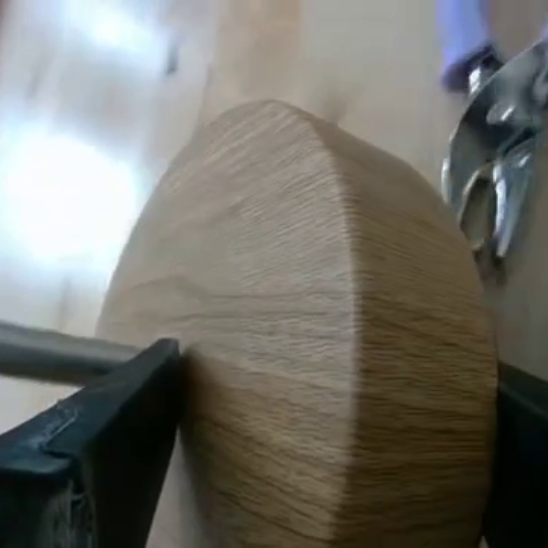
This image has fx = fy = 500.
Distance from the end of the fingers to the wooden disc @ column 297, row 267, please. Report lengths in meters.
0.033

